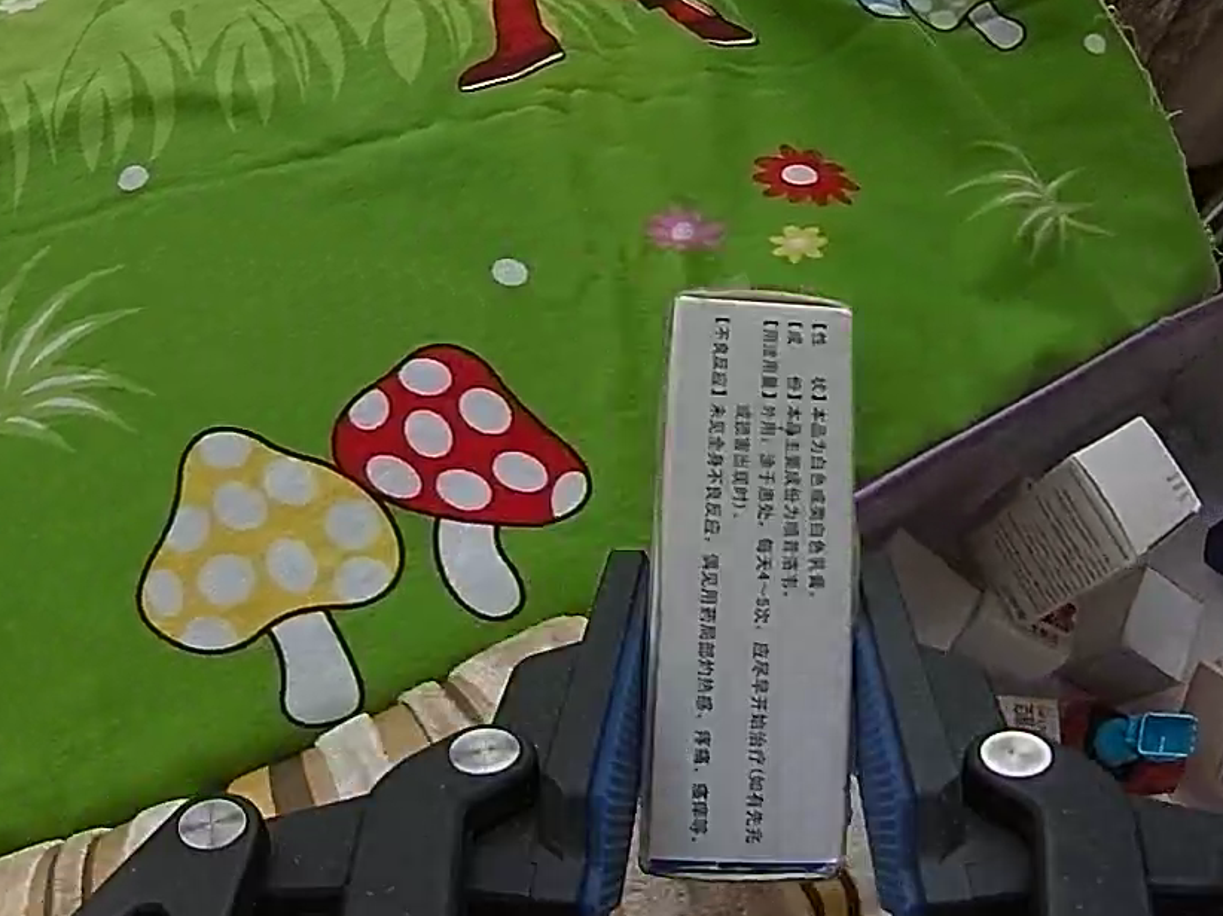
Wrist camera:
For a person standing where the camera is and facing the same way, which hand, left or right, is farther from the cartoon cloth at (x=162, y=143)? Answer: right
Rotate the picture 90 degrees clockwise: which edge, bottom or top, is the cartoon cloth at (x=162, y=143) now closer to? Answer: top
